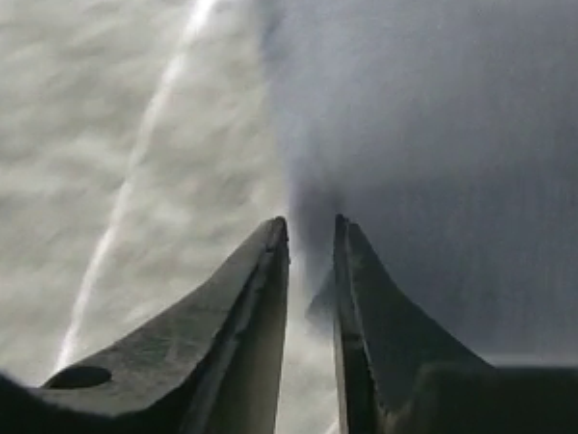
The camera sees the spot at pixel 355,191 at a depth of 15.8 cm.
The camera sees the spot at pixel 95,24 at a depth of 15.7 cm.
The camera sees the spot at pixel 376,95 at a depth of 14.6 cm.
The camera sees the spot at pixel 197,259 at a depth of 18.8 cm.
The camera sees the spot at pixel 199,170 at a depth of 17.2 cm.
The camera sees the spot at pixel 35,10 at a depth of 15.9 cm.
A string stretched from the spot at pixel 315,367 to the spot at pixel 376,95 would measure 8.3 cm.
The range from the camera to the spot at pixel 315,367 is 20.0 cm.
